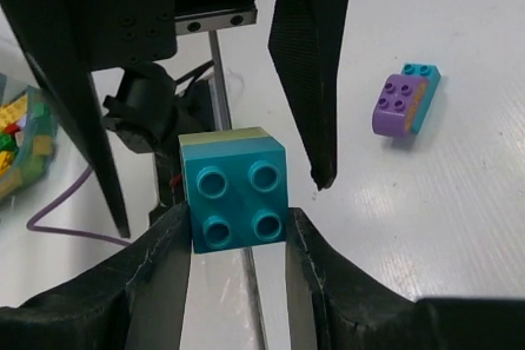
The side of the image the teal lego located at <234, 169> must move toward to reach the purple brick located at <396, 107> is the right.
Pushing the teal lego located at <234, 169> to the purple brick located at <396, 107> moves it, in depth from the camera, farther
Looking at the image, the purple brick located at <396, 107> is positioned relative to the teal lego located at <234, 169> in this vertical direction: up.
